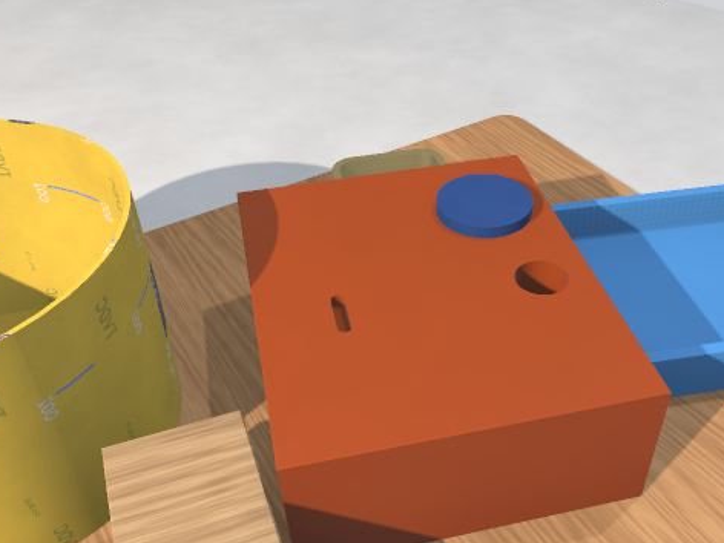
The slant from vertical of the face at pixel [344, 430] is 90°.
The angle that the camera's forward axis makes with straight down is 52°.
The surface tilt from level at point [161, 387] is 88°.
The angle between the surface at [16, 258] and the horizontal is 88°.
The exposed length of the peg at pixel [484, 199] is 6 mm.
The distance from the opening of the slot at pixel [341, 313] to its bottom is 6 mm.
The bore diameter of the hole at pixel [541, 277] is 25 mm.
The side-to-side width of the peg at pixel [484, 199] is 50 mm.
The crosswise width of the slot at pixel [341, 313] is 7 mm.
